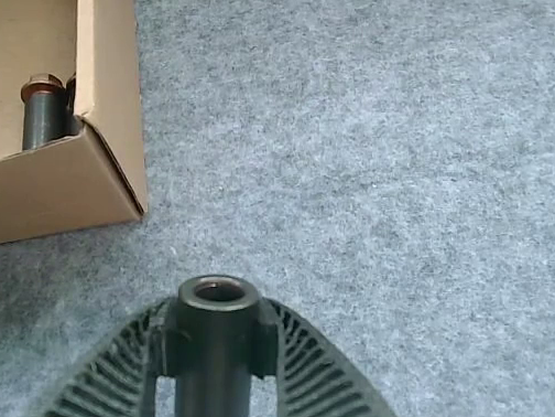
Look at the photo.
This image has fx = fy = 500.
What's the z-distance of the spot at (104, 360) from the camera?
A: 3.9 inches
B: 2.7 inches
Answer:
A
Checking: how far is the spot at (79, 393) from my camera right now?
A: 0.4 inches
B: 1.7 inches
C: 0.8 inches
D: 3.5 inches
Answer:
D
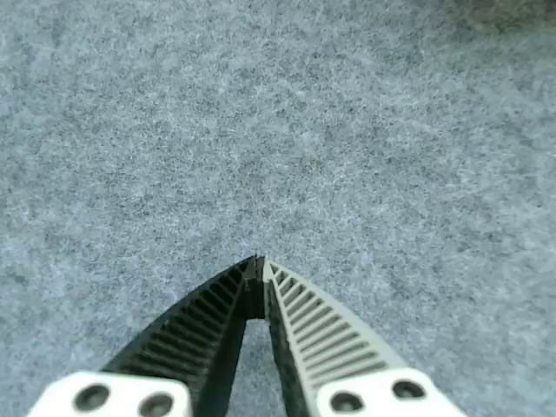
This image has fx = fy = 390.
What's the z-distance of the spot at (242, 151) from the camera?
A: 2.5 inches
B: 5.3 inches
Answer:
B
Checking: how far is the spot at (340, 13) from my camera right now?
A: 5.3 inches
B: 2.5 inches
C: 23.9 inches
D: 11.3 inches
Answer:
A
